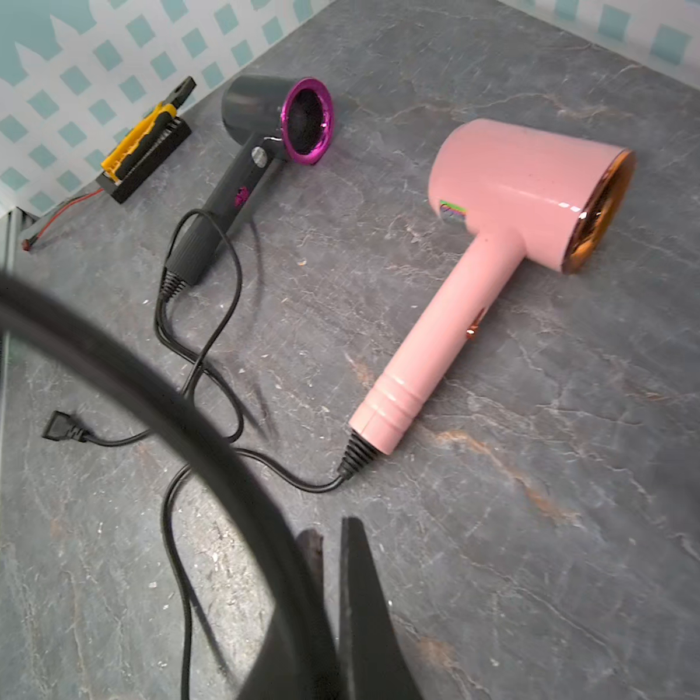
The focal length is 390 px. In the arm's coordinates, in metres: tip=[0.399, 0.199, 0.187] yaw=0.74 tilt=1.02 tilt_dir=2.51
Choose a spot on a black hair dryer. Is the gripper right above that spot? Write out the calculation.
Black hair dryer: pixel (277, 112)
Spot straight below the gripper: (323, 562)
Gap right in the picture: about -0.082 m
Gap up in the picture: about 0.366 m
Picture right, in the arm's axes = (cos(yaw), sin(yaw)) = (cos(0.74), sin(0.74)) = (0.738, 0.674)
Picture up, in the arm's axes = (-sin(yaw), cos(yaw)) = (-0.674, 0.738)
Move = gap right * picture right + gap up * picture up = -0.082 * (0.738, 0.674) + 0.366 * (-0.674, 0.738) = (-0.307, 0.215) m
Goal = tip + move = (0.399, 0.199) + (-0.307, 0.215) = (0.092, 0.414) m
Length of the move = sqrt((-0.307)^2 + 0.215^2) = 0.375 m
Lined up (within 0.02 m)? 0.375 >= 0.02, so no
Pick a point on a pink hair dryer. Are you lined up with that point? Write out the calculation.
Pink hair dryer: pixel (534, 188)
Spot straight below the gripper: (323, 562)
Gap right in the picture: about 0.104 m
Gap up in the picture: about 0.194 m
Picture right, in the arm's axes = (cos(yaw), sin(yaw)) = (cos(0.74), sin(0.74)) = (0.738, 0.674)
Picture up, in the arm's axes = (-sin(yaw), cos(yaw)) = (-0.674, 0.738)
Move = gap right * picture right + gap up * picture up = 0.104 * (0.738, 0.674) + 0.194 * (-0.674, 0.738) = (-0.054, 0.213) m
Goal = tip + move = (0.399, 0.199) + (-0.054, 0.213) = (0.345, 0.412) m
Length of the move = sqrt((-0.054)^2 + 0.213^2) = 0.220 m
Lined up (within 0.02 m)? 0.220 >= 0.02, so no
